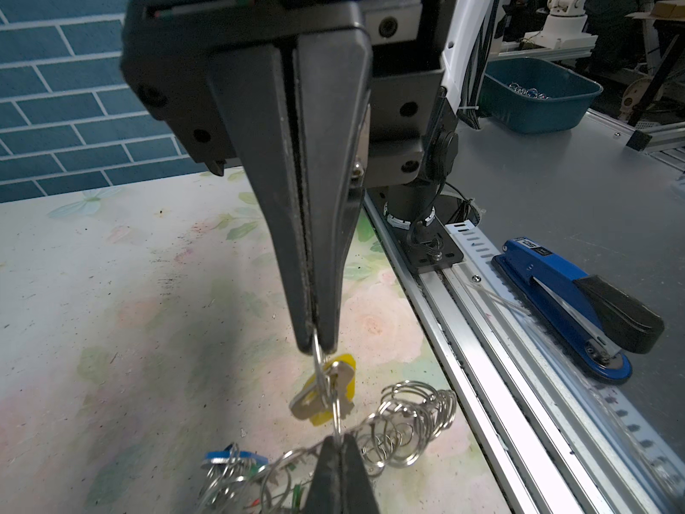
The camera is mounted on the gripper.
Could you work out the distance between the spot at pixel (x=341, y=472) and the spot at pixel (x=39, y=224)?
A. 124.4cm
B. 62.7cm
B
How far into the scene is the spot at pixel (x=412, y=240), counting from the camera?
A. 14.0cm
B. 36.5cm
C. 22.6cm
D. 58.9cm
B
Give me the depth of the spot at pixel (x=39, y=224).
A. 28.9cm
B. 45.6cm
B
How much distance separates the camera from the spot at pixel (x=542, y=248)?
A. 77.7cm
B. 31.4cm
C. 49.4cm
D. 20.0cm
B
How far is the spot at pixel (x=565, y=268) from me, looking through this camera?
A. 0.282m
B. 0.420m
A
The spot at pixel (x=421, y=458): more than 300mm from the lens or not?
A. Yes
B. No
B
